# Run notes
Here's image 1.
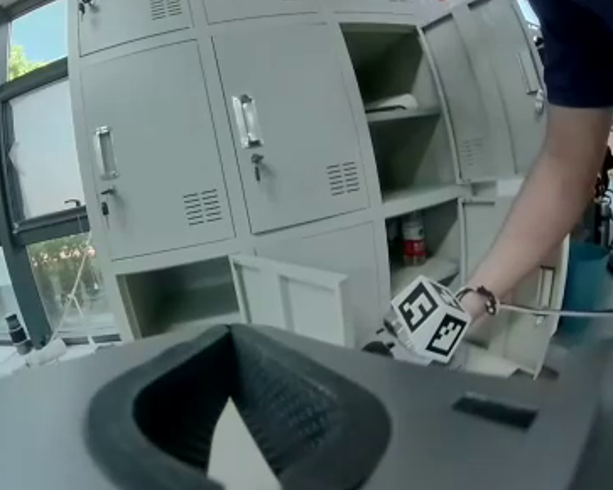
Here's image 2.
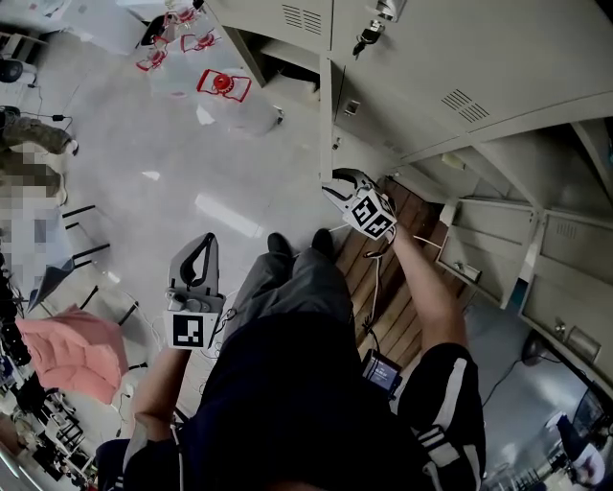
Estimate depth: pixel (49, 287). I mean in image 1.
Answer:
Approximately 94.6 cm
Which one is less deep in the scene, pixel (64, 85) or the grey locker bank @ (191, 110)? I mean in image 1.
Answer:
The grey locker bank @ (191, 110)
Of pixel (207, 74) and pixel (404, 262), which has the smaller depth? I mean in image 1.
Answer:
Pixel (207, 74)
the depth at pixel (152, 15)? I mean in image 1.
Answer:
Approximately 32.5 cm
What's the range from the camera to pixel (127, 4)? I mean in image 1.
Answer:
Approximately 29.7 cm
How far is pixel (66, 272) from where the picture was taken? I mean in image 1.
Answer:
Approximately 96.6 cm
